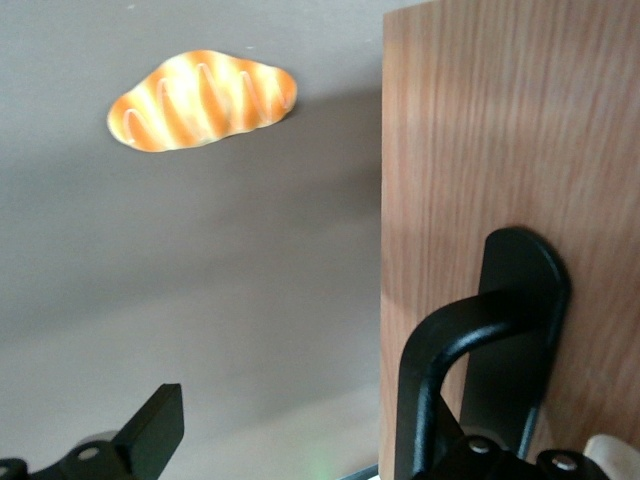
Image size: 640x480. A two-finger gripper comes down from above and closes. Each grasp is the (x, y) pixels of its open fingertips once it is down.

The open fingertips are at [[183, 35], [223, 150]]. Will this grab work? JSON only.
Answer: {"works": true}

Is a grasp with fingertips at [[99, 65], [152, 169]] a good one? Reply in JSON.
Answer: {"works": false, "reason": "off_balance"}

